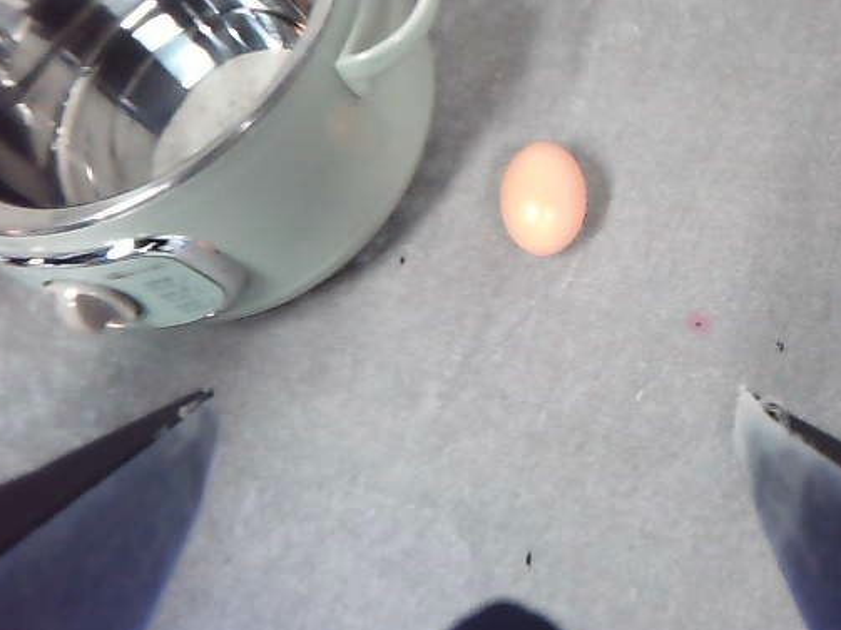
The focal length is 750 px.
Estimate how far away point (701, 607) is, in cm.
31.0
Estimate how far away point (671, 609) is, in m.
0.313
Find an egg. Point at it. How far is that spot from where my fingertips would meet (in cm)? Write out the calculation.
Where the fingertips would meet: at (494, 410), depth ≈ 13.4 cm
Egg: at (544, 198), depth ≈ 35.8 cm
Ahead = object depth - fingertip depth = 35.8 - 13.4 = 22.4 cm
Right of the fingertips ≈ 2.4 cm
Down from the fingertips ≈ -5.8 cm
Straight-line distance = √(ahead² + right² + down²) = √(22.4² + 2.4² + (-5.8)²) = 23.3 cm
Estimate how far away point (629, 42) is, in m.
0.420
